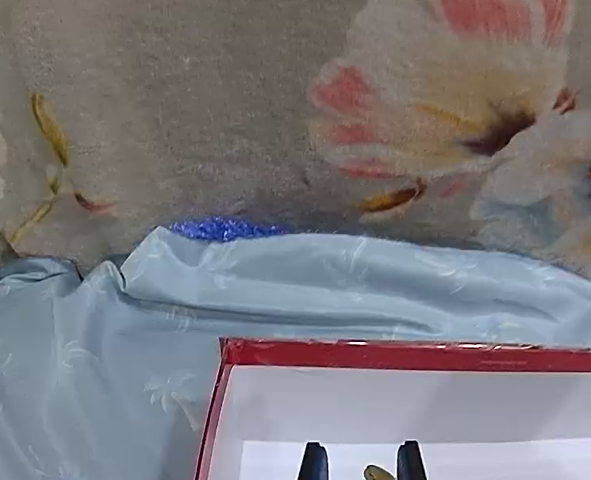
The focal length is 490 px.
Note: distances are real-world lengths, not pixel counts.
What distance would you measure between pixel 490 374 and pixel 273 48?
10.06 inches

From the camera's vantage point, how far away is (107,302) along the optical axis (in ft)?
1.278

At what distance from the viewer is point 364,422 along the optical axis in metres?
0.287

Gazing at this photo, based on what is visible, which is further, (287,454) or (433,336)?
(433,336)

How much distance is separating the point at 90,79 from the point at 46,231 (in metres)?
0.168

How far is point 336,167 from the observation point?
37.7 cm

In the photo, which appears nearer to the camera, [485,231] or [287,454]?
[287,454]

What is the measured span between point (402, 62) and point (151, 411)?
0.292 meters

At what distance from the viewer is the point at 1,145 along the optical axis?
0.378 meters

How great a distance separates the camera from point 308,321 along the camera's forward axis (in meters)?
0.381

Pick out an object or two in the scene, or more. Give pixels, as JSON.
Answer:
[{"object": "small gold charm", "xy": [381, 478]}]

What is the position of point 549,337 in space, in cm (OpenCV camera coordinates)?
(20.5, 7.4, 35.3)

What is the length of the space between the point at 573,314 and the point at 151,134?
1.220 feet

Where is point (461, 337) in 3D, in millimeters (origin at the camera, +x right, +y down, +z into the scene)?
(130, 75, 363)

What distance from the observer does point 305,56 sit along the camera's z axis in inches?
12.64

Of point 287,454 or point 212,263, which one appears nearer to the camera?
point 287,454

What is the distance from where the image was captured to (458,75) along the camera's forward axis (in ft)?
1.018

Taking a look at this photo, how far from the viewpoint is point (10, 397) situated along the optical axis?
310 millimetres
